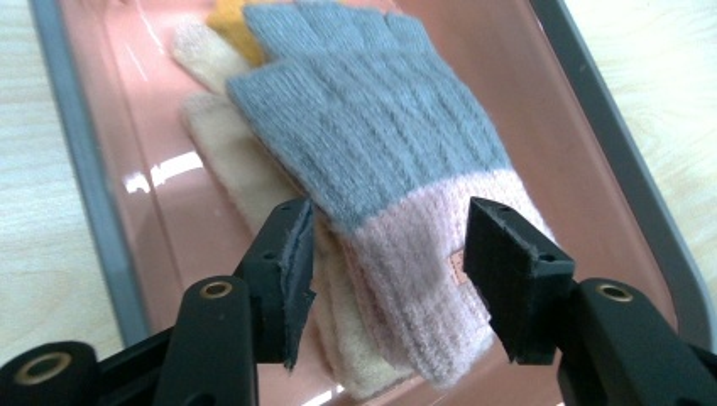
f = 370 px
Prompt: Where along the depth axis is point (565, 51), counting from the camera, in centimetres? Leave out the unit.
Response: 16.9

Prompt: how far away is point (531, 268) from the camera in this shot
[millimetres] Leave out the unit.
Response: 70

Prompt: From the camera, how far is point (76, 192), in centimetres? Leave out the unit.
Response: 15.5

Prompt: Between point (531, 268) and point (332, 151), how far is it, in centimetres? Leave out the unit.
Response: 6.9

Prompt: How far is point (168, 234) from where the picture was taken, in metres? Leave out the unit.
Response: 0.162

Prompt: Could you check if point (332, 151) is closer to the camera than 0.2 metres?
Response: yep

